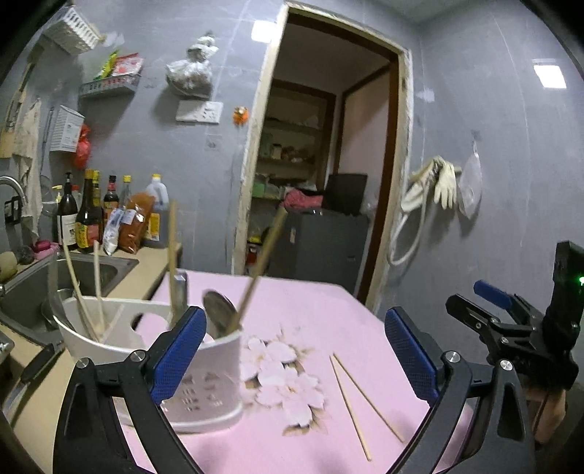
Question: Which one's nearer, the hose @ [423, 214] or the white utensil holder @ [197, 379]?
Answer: the white utensil holder

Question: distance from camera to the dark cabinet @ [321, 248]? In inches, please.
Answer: around 52.6 in

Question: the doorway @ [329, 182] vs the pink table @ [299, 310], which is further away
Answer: the doorway

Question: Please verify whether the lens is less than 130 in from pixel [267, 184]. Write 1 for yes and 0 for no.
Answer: 1

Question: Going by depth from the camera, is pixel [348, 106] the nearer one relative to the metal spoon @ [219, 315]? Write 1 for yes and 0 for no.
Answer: 0

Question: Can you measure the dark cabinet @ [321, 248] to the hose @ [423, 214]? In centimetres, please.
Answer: around 64.2 cm

